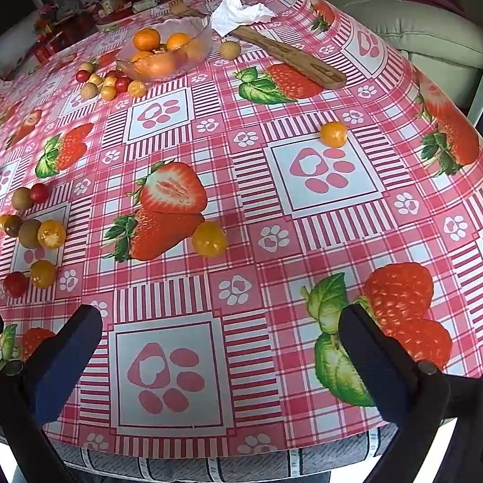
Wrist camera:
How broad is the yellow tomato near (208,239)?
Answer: 2.2 cm
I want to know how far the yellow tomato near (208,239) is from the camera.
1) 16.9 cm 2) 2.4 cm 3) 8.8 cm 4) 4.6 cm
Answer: 1)
